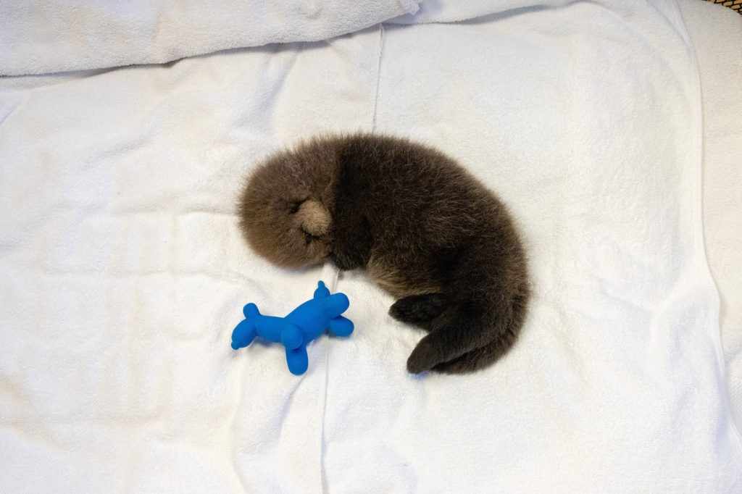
Check whether the width of the otter pup at column 399, row 238 is under 20 centimeters. Answer yes or no.
Yes.
I'm curious how long the blue balloon dog toy at column 297, row 326 is.
12.4 centimeters.
How far away from the viewer does the otter pup at column 399, row 238 sit?
93.1 centimeters.
Kindly provide the distance between the blue balloon dog toy at column 297, row 326 and the otter pup at column 399, row 238.
14.7 centimeters.
